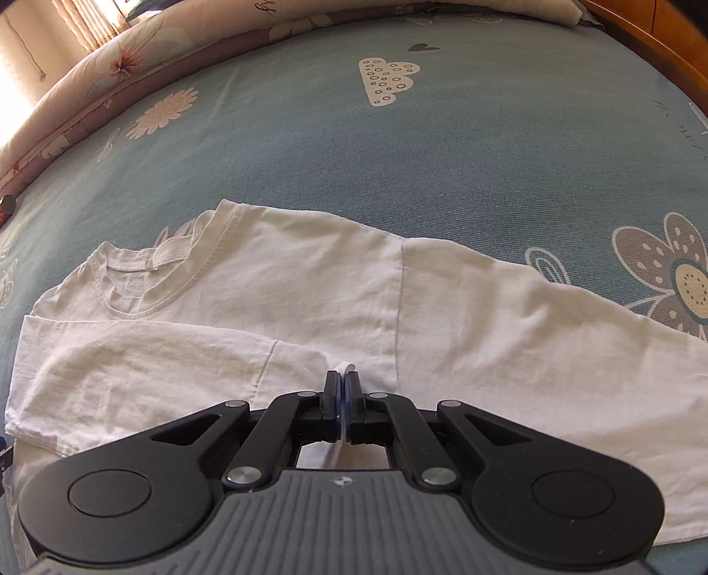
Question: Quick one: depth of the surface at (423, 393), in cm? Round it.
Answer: approx. 15 centimeters

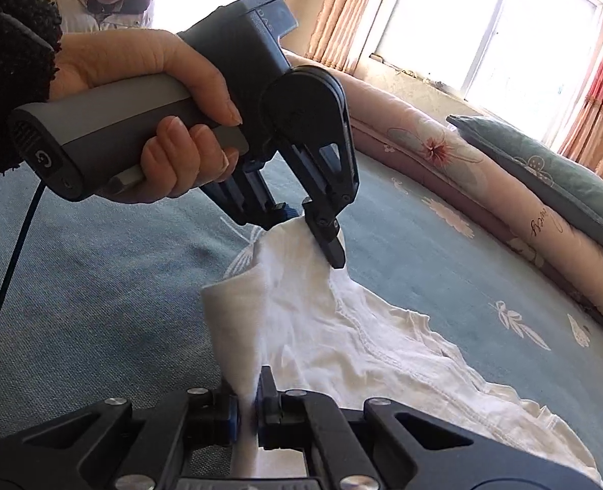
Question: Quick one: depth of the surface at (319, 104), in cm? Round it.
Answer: approx. 20 centimeters

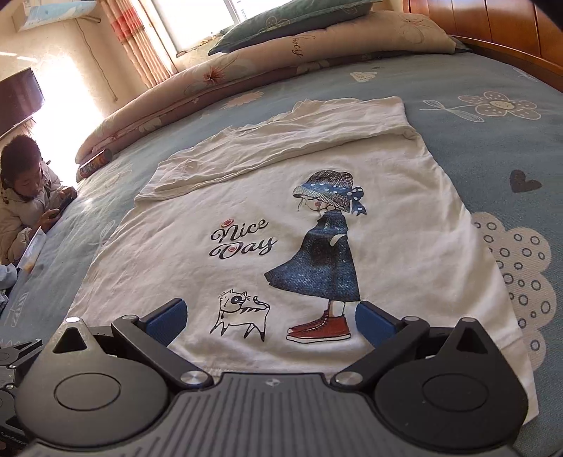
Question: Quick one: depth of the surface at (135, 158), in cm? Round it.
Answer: approx. 73 centimeters

